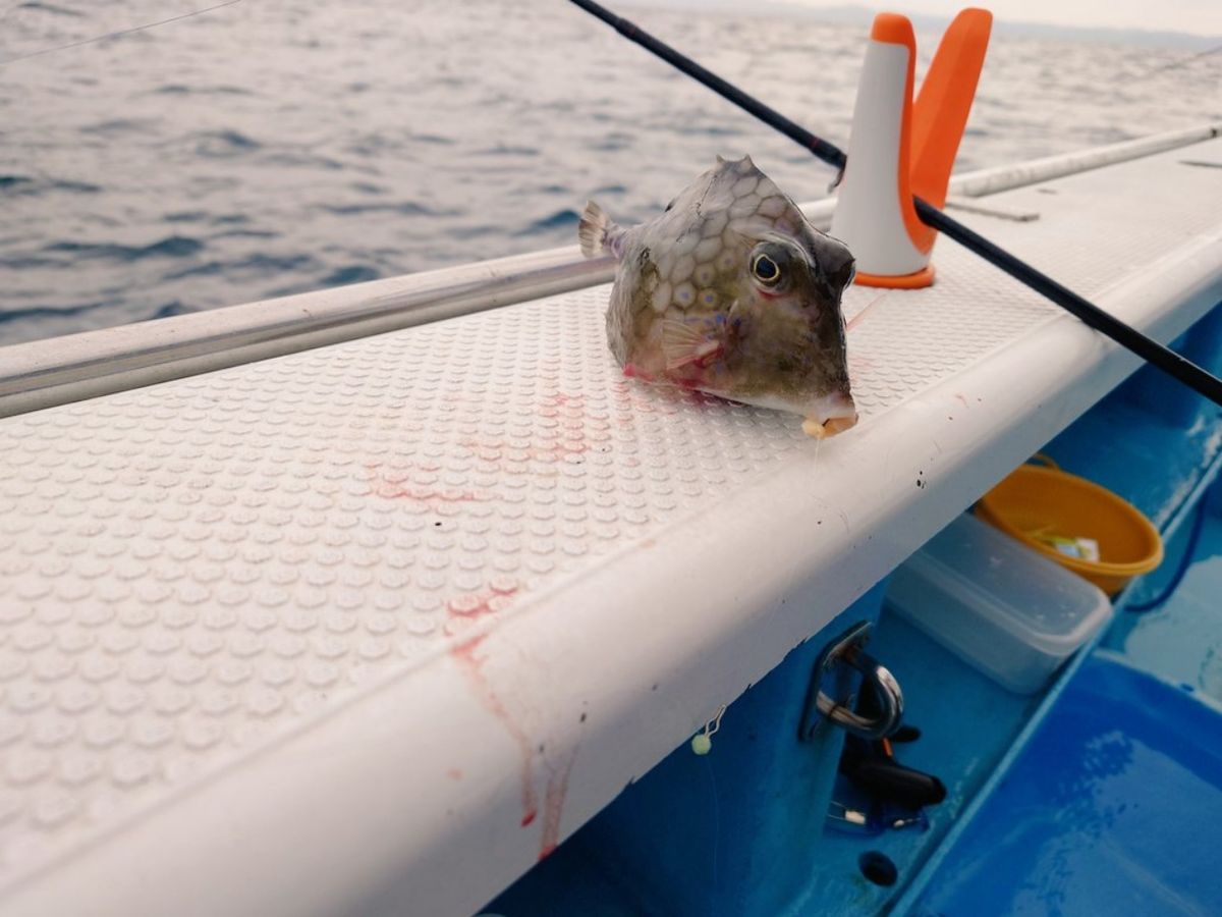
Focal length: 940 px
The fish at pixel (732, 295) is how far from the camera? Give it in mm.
509 mm
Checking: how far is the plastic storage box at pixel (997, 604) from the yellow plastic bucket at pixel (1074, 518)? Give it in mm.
273 mm
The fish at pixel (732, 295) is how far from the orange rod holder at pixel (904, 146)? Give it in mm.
312 mm
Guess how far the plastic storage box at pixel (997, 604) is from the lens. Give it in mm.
840 mm
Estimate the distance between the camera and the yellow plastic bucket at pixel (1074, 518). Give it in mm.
1044 mm
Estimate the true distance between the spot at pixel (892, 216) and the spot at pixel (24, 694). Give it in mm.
649 mm
